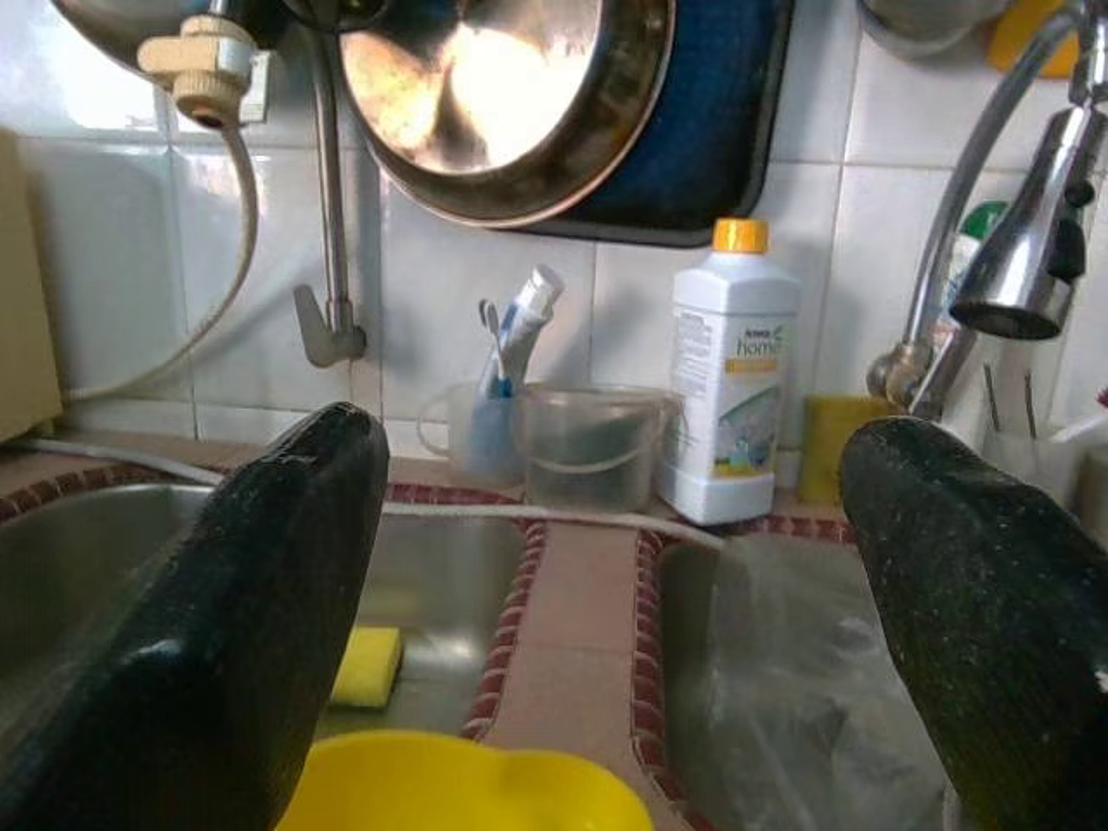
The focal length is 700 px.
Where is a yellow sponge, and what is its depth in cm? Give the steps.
Location: (364, 684)
Edges: (356, 706), (379, 629)
Span in the image = √((379 - 356)² + (706 - 629)²) = 80 px
True span ≈ 6.1 cm
Distance = focal length × true span / span in the image = 700 × 6.1 / 80 = 53.4 cm
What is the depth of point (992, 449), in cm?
50.9
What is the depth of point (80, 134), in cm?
59.8
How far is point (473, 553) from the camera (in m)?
0.53
